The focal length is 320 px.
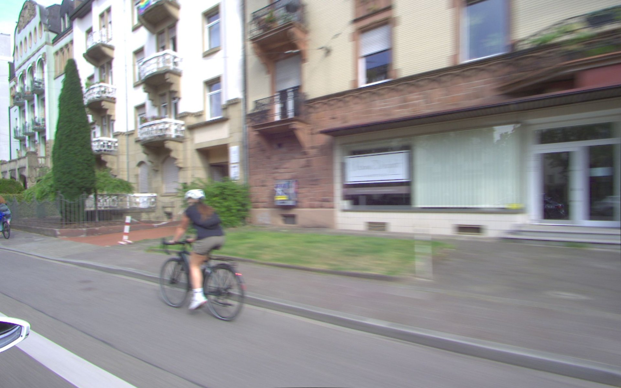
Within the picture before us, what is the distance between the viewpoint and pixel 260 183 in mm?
14598

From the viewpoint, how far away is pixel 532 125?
918cm

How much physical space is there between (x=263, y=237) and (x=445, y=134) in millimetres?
6514

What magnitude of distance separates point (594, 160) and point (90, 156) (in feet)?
68.6

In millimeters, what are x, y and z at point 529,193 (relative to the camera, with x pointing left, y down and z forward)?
(-6355, -172, 9223)

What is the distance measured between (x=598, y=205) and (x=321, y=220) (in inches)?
412

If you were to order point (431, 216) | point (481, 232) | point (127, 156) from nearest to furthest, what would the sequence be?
point (481, 232) < point (431, 216) < point (127, 156)

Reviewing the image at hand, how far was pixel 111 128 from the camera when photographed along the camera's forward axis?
2281 centimetres

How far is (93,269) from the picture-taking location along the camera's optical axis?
7.42 m

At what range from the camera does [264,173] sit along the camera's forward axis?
14.4 m

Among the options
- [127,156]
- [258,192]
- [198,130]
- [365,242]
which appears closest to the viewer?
[365,242]

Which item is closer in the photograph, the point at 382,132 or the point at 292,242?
the point at 292,242

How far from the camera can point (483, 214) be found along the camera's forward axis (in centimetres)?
937

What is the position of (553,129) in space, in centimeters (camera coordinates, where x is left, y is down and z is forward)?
(-689, -193, 900)

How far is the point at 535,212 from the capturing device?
9.12 meters

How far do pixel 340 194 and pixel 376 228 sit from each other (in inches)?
73.5

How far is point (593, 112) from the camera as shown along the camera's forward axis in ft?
26.1

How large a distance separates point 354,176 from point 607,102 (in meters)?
7.08

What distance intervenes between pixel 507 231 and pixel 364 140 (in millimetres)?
5302

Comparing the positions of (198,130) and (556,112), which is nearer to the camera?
(556,112)

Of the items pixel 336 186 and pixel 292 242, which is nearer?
pixel 292 242

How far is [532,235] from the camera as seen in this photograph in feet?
27.0

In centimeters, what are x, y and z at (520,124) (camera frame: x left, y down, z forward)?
(-583, -201, 883)
